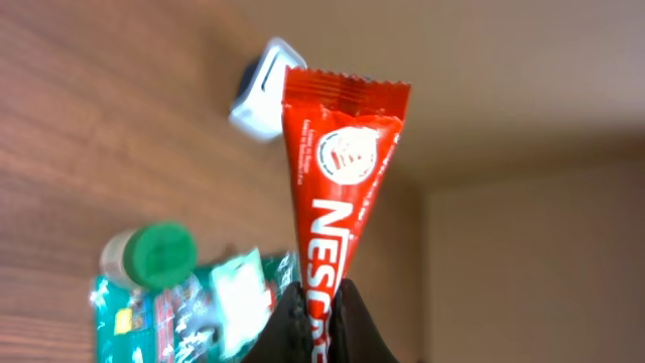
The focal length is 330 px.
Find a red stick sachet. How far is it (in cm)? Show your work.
Location: (344, 117)
Opposite edges: (311, 326), (349, 76)
Span in the image = sqrt((349 - 311)**2 + (326 - 76)**2) = 253 px
Real span ~ 6.1 cm
Distance from the camera = focal length * real span / span in the image = 330 * 6.1 / 253 = 8.0 cm
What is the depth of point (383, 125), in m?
0.075
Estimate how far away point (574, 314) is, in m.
0.798
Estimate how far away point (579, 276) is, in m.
0.815
